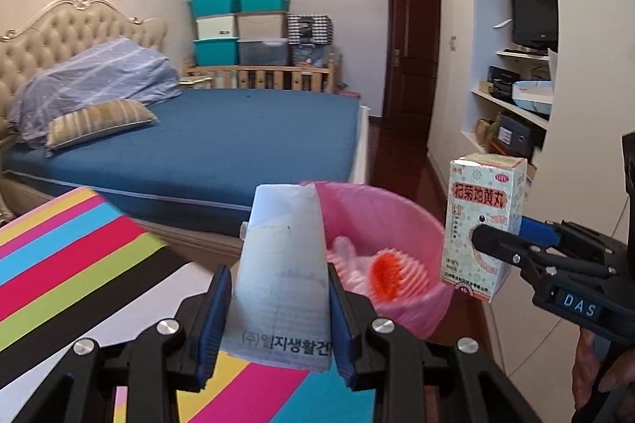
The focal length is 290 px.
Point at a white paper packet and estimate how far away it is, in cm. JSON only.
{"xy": [278, 317], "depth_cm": 8.7}
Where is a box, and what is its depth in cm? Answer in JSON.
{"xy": [215, 1], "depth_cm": 266.5}
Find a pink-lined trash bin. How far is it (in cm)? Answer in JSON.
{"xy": [377, 219], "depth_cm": 38.3}
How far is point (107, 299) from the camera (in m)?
0.235
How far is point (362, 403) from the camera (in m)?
0.159
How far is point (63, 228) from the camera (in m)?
0.329
